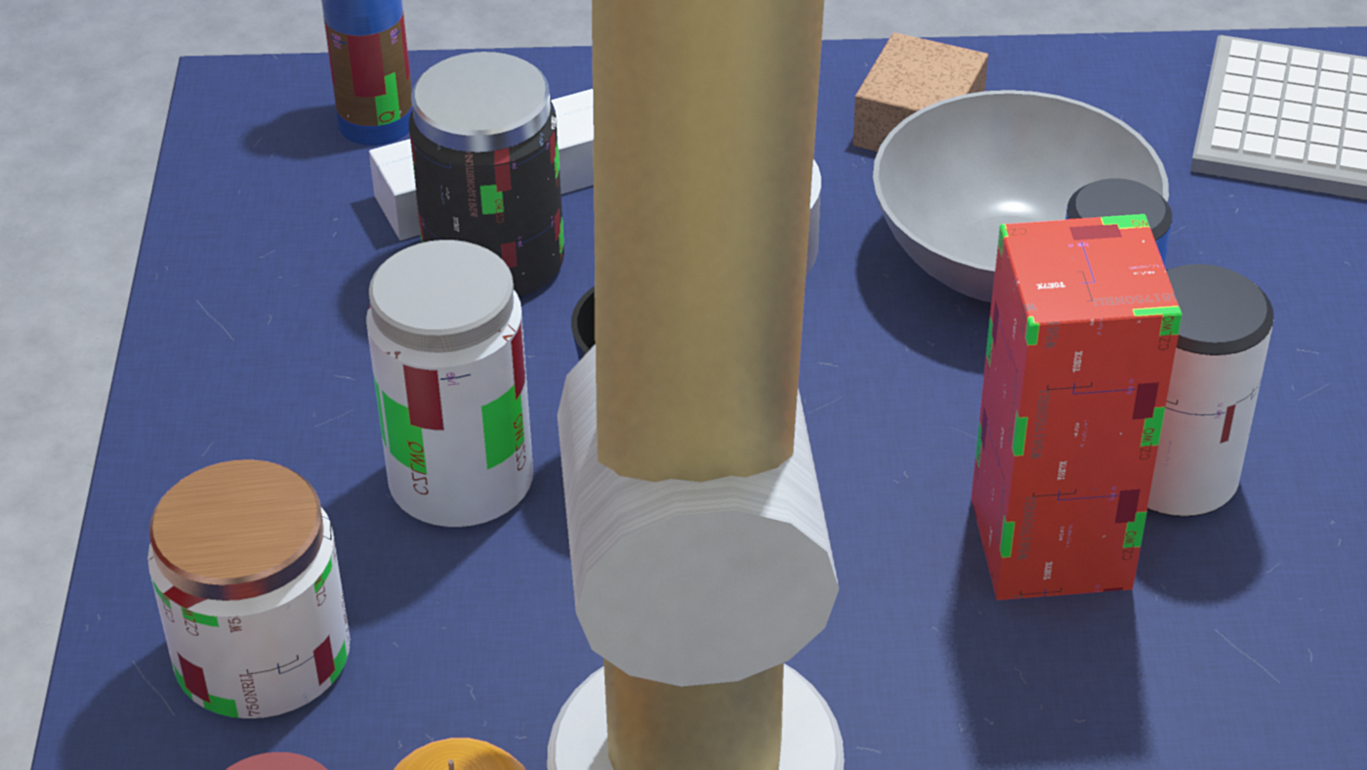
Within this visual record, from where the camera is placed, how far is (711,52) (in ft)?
2.549

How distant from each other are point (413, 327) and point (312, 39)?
2.059 m

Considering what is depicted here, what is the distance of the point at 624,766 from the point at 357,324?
1.276 ft

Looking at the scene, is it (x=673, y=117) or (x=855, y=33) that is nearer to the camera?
(x=673, y=117)

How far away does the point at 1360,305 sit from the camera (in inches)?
53.41

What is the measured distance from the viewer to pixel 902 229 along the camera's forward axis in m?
1.318

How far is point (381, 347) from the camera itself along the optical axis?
1164 mm

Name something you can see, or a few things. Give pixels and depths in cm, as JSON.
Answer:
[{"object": "jar", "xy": [489, 162], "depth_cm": 129.1}]

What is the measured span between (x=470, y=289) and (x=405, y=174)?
249mm

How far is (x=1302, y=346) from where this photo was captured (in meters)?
1.332

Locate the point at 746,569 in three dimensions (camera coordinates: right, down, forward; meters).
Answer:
(0.024, 0.071, 0.926)

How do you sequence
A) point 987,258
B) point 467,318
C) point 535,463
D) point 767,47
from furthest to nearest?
point 987,258 > point 535,463 > point 467,318 > point 767,47

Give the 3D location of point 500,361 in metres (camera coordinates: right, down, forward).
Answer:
(-0.089, -0.012, 1.169)

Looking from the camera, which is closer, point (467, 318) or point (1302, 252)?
point (467, 318)

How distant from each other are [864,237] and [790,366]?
0.511 m

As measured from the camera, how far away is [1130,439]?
1127 mm

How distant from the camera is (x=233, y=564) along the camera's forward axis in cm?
108.8

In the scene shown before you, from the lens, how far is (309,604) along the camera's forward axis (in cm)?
111.0
